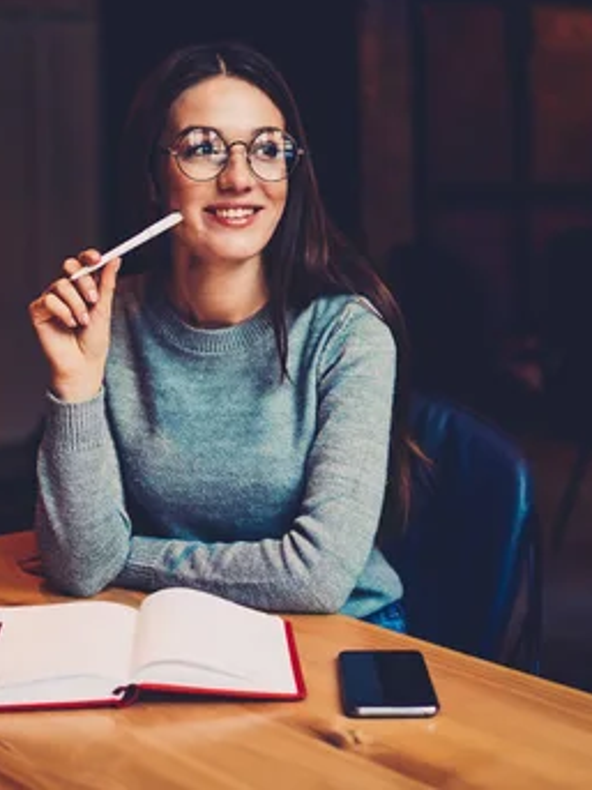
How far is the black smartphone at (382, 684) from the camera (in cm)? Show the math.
Opposite edges: (337, 683), (433, 684)
True span across the view ≈ 8.9 cm
Span in the image = sqrt((433 - 337)^2 + (684 - 683)^2) = 96 px
Focal length ≈ 1300 px
Depth = focal length * true span / span in the image = 1300 * 8.9 / 96 = 120.5 cm
